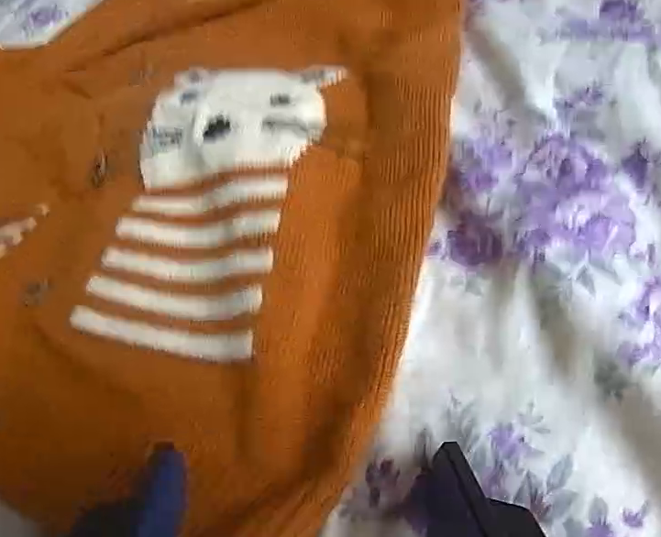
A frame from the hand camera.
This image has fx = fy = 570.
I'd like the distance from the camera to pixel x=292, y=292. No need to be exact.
0.15 m
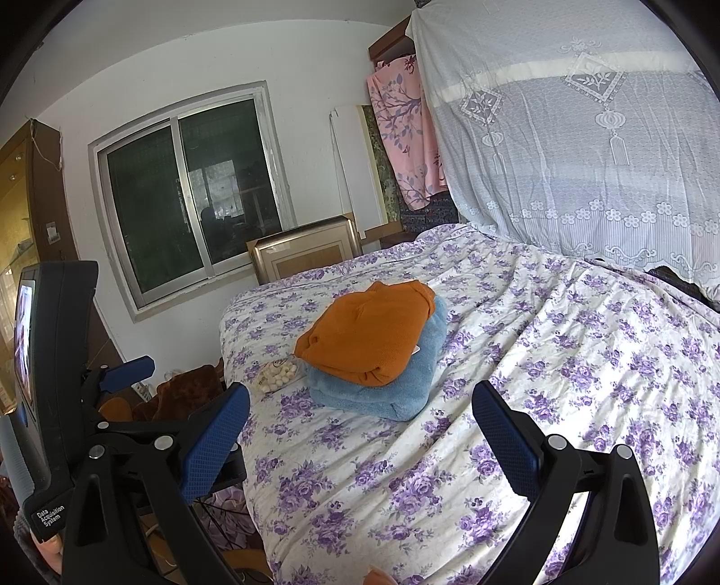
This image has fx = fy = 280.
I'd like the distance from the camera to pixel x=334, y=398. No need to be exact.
0.39 m
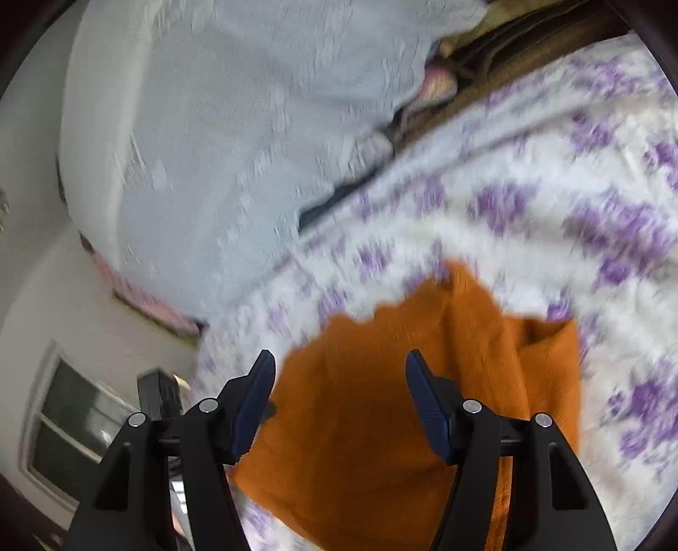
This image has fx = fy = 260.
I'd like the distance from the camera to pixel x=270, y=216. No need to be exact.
0.59 m
